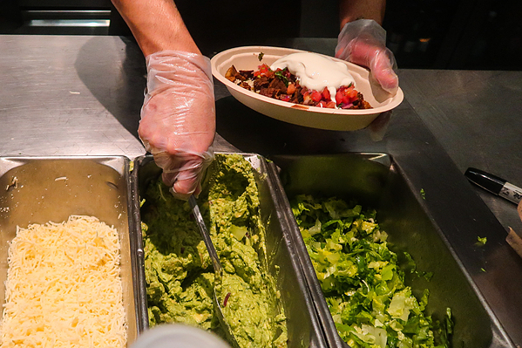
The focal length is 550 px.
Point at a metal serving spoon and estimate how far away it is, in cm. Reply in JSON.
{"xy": [216, 273], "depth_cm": 62.8}
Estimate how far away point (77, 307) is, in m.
0.601
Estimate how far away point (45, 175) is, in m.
0.681
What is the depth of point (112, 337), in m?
0.576
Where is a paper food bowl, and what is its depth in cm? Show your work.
Location: (295, 109)
Edges: (213, 69), (391, 109)
Size in pixels = √((391 − 213)² + (109 − 69)²) = 182 px
True size ≈ 22.4 cm
Depth = focal length × true size ÷ size in pixels = 550 × 22.4 ÷ 182 = 67.7 cm
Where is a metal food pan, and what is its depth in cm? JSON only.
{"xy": [403, 237], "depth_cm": 66.2}
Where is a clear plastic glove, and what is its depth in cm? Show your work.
Location: (179, 117)
Edges: (173, 51), (182, 197)
Size in pixels = √((182 − 173)² + (197 − 51)²) = 146 px
True size ≈ 16.2 cm
Depth = focal length × true size ÷ size in pixels = 550 × 16.2 ÷ 146 = 61.0 cm
